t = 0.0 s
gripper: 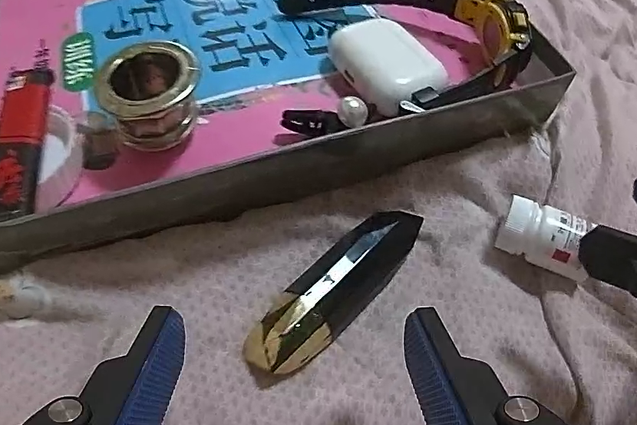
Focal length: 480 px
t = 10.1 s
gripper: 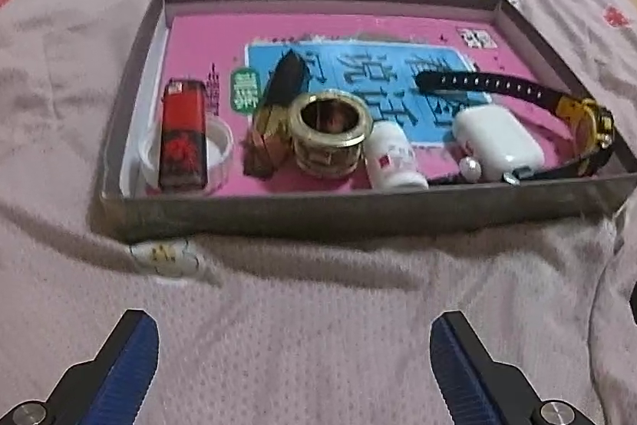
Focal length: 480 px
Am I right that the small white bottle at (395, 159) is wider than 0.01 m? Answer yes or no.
Yes
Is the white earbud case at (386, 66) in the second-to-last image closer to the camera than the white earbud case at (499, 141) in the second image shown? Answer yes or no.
Yes
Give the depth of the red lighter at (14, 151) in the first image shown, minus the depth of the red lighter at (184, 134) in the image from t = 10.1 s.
-0.070 m
